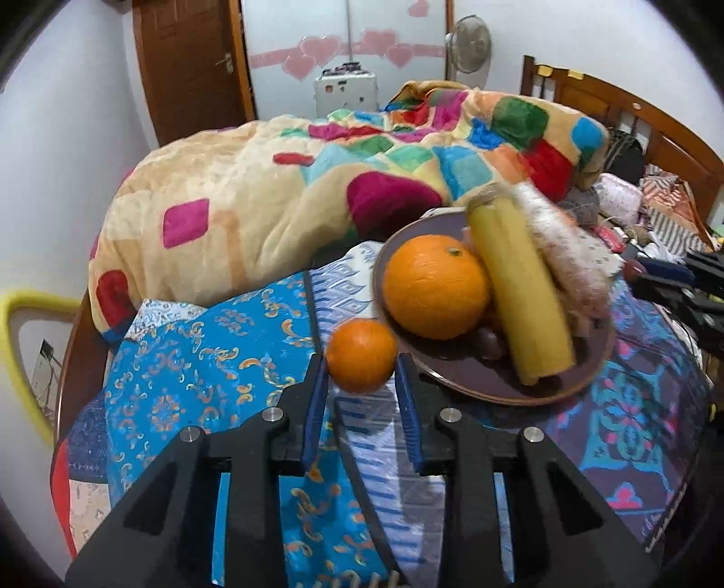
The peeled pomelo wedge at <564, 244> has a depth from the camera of 4.6 inches.
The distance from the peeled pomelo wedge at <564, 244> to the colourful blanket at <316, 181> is 13.4 inches.
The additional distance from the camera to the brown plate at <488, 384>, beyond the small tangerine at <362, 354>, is 1.2 inches.
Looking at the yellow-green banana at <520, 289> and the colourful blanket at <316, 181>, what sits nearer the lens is the yellow-green banana.
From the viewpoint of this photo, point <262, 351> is 6.8 inches away.
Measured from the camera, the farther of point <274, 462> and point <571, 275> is point <571, 275>.
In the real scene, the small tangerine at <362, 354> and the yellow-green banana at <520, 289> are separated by 3.3 inches, point to point.
